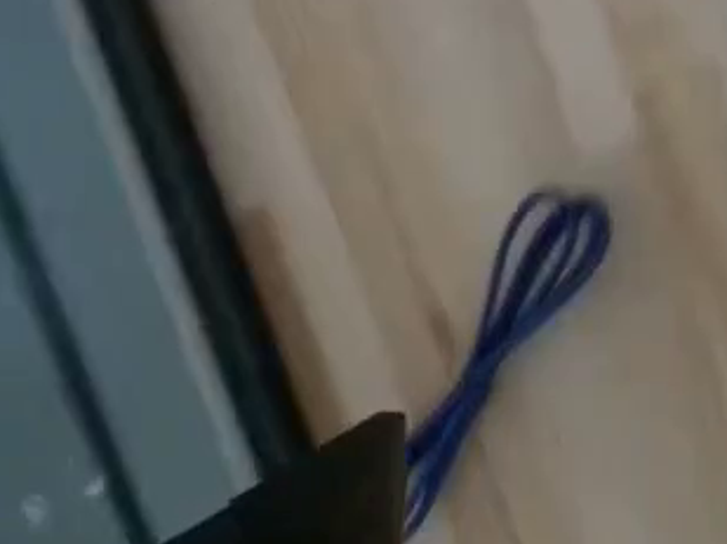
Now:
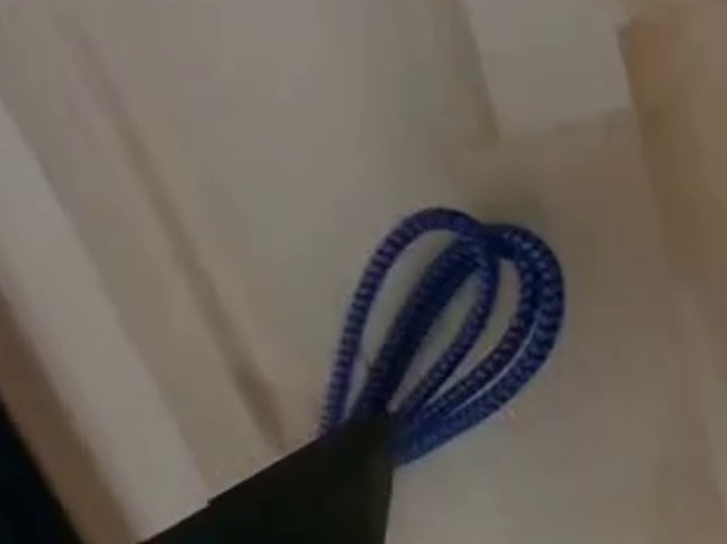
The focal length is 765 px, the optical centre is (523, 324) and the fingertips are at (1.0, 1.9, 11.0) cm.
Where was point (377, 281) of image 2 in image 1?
[509, 241]
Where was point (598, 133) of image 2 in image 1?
[628, 151]
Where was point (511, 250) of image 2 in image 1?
[585, 212]
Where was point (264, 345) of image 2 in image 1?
[448, 294]
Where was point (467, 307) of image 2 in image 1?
[559, 252]
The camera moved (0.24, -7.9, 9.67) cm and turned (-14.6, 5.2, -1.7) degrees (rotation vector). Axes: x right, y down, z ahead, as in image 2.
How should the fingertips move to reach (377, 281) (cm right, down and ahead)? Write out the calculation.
In image 1: (509, 241)
Lens distortion: small
Corrected for the turn = (509, 241) rotated by (14.6, -5.2, 1.7) degrees = (441, 31)
Disparity in y = 31 − 281 = -250 px
Pixels from centre = 31 − 324 = -293 px
Depth = (focal length × move down − pixels from centre × move ahead) ÷ disparity = (765 × (-7.9) − (-293) × 9.67) ÷ (-250) = (-6043.5 − (-2833.31)) ÷ (-250) = -3210.19 ÷ (-250) = 12.8 cm
Right of the camera = (x − centre x) × depth ÷ focal length = (377 − 523) × 12.8 ÷ 765 = -2.4 cm
Down from the camera = (y − centre y) × depth ÷ focal length = (281 − 324) × 12.8 ÷ 765 = -0.7 cm
From the fingertips = (right, down, depth) − fingertips = (-2.4, -0.7, 12.8) − (1.0, 1.9, 11.0) = (-3.4, -2.6, 1.8) cm
Between the fingers? no
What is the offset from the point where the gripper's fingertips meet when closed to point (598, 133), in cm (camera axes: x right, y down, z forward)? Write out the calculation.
In image 1: (628, 151)
Lens distortion: small
Corrected for the turn = (628, 151) rotated by (14.6, -5.2, 1.7) degrees = (573, -66)
Disparity in y = -66 − 133 = -199 px
Pixels from centre = -66 − 324 = -390 px
Depth = (focal length × move down − pixels from centre × move ahead) ÷ disparity = (765 × (-7.9) − (-390) × 9.67) ÷ (-199) = (-6043.5 − (-3771.3)) ÷ (-199) = -2272.2 ÷ (-199) = 11.4 cm
Right of the camera = (x − centre x) × depth ÷ focal length = (598 − 523) × 11.4 ÷ 765 = 1.1 cm
Down from the camera = (y − centre y) × depth ÷ focal length = (133 − 324) × 11.4 ÷ 765 = -2.8 cm
From the fingertips = (right, down, depth) − fingertips = (1.1, -2.8, 11.4) − (1.0, 1.9, 11.0) = (0.1, -4.7, 0.4) cm
Between the fingers? no
